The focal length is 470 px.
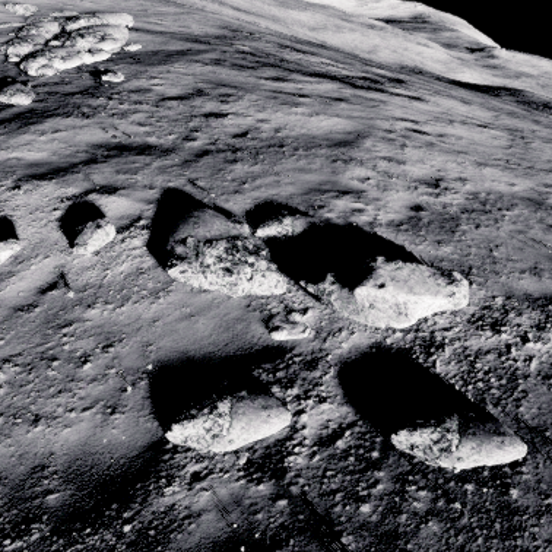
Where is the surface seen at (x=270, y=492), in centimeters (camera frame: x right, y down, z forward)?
(-5, 183, 400)

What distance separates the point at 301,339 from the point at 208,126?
21.5 feet

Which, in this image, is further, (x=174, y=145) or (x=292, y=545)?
(x=174, y=145)

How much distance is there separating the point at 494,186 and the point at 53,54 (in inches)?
446

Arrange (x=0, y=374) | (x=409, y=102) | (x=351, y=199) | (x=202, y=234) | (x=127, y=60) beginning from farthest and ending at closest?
(x=409, y=102)
(x=127, y=60)
(x=351, y=199)
(x=202, y=234)
(x=0, y=374)

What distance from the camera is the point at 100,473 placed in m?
4.06

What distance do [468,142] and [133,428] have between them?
12.1 metres

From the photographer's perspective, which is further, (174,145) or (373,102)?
(373,102)

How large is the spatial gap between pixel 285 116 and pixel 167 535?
9528 millimetres

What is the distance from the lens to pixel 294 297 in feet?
18.9

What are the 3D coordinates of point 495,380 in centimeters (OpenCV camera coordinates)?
(239, 112, 514)

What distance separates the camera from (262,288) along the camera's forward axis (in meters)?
5.74

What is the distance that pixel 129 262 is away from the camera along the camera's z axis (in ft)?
20.7

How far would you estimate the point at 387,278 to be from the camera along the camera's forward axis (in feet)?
18.3

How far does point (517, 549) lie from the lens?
11.9 feet

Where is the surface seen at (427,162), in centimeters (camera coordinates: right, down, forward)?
(330, -250, 1023)

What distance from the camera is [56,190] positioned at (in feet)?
24.2

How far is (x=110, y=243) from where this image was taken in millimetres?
6557

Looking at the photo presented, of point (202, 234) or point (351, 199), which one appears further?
point (351, 199)

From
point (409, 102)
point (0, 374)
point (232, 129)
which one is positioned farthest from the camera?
point (409, 102)

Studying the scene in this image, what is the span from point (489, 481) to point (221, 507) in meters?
2.33

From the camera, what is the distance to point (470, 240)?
7558mm

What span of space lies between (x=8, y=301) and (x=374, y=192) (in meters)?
6.05
